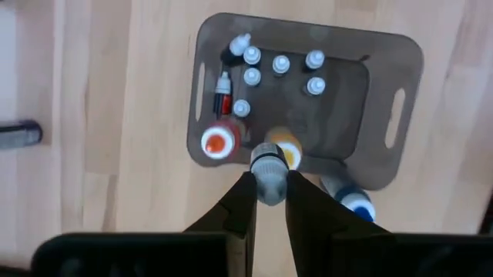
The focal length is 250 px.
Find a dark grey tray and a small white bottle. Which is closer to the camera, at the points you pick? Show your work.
Dark grey tray: pixel (336, 120), depth ≈ 30.2 cm
Small white bottle: pixel (281, 64), depth ≈ 25.2 cm
Comparison: 25.2 < 30.2
Closer: small white bottle
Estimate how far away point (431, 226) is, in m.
0.319
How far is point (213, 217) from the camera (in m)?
0.065
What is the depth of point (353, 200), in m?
0.223
